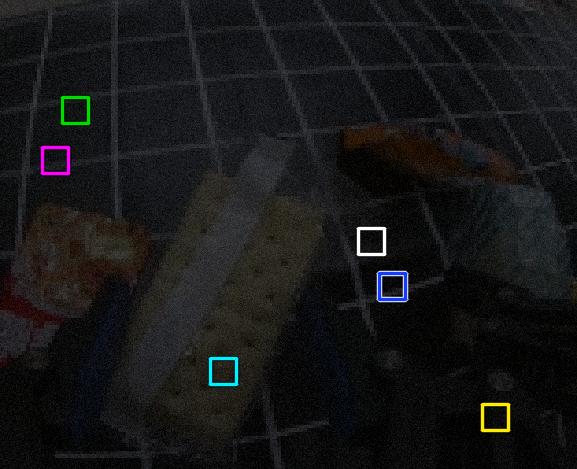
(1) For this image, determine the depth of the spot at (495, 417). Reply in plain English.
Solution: 6.4cm from the camera.
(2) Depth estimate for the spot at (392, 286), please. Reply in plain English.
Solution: Roughly 17.9cm.
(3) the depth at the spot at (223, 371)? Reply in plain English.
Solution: Its depth is about 10.4cm.
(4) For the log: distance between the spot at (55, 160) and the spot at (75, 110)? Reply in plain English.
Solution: approx 3.5cm
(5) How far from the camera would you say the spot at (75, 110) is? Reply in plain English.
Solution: Its depth is about 18.7cm.
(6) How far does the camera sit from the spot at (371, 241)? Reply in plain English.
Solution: It's 18.6cm away.
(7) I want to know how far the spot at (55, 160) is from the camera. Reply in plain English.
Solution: Around 17.3cm.
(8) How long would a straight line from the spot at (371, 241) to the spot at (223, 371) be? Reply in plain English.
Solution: Roughly 10.6cm.
